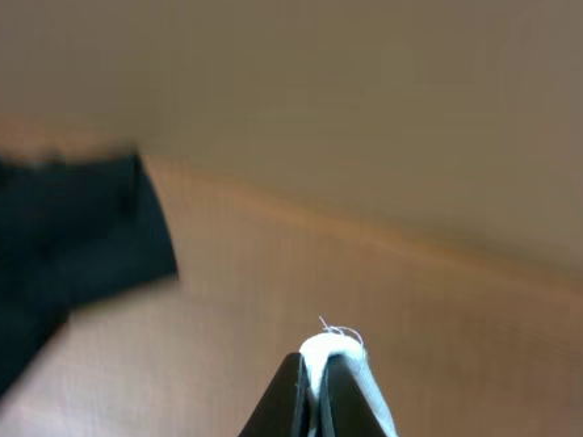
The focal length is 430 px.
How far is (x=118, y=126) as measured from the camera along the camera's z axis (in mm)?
328

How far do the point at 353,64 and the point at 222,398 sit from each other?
189mm

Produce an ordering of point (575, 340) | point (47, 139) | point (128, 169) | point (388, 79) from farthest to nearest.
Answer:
point (47, 139), point (128, 169), point (575, 340), point (388, 79)

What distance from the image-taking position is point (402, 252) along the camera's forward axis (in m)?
0.29

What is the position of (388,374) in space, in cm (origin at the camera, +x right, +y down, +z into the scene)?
(5.4, 8.7, 23.3)

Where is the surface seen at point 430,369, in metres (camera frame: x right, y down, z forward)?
(0.078, 0.085, 0.235)

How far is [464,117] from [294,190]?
133 millimetres

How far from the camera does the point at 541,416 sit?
0.22 meters

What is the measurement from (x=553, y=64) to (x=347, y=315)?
0.17 m

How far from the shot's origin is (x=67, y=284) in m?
0.26

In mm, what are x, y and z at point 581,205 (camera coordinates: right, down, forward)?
(177, -8, 248)

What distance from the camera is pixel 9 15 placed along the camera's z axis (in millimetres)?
280

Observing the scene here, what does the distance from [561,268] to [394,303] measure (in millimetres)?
127

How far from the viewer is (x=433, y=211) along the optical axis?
11.45 inches

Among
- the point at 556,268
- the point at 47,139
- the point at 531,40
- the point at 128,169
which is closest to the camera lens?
the point at 531,40

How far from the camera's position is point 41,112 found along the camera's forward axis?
0.34 metres

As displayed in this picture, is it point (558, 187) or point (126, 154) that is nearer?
point (558, 187)

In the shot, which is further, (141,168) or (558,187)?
(141,168)

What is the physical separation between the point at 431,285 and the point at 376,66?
0.14 meters

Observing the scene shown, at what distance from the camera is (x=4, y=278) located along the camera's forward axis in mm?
249

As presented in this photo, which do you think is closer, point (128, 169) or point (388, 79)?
point (388, 79)

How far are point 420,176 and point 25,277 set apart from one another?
9.61 inches

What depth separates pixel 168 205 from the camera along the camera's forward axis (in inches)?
12.15
